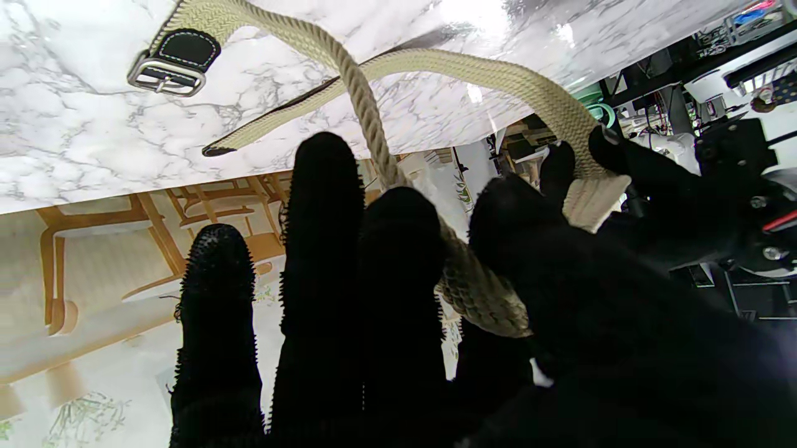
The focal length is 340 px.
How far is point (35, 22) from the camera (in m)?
0.17
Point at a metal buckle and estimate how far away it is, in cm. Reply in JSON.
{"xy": [172, 70], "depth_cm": 23.8}
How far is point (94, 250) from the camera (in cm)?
51.1
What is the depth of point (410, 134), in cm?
64.2
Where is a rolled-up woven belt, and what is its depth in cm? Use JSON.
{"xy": [195, 33], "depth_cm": 21.2}
